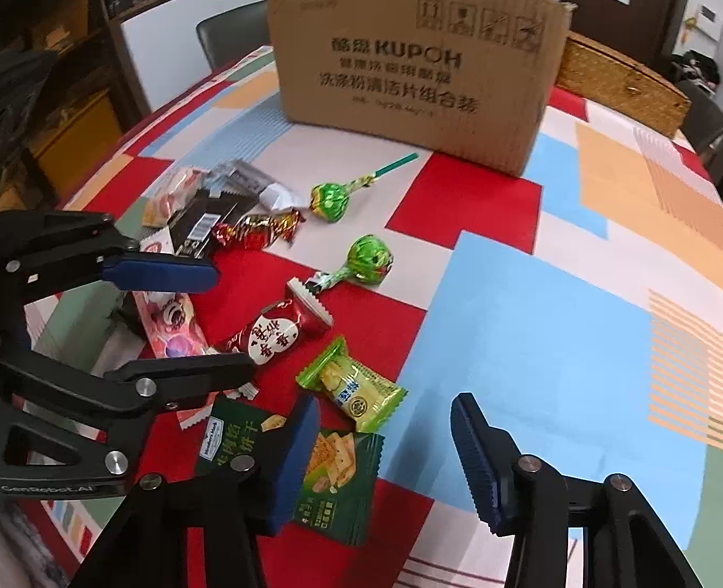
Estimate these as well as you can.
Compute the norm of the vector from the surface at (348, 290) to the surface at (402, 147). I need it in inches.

6.0in

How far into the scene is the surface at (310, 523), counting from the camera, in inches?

4.5in

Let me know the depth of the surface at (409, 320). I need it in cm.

17.4cm

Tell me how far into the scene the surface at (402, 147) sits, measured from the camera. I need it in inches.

10.3in

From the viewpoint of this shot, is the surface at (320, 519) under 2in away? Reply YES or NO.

NO

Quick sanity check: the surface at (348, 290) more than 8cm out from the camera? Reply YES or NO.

YES

